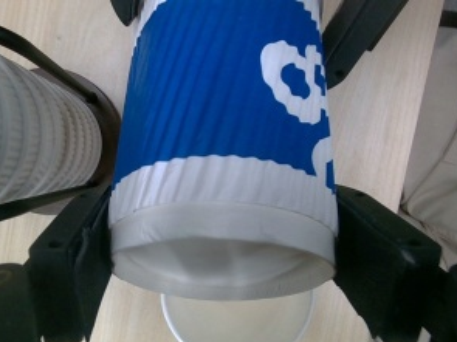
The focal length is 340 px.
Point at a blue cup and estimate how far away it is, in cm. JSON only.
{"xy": [223, 215], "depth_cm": 6.7}
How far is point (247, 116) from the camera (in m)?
0.071
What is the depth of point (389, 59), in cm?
25.2
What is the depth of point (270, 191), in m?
0.069
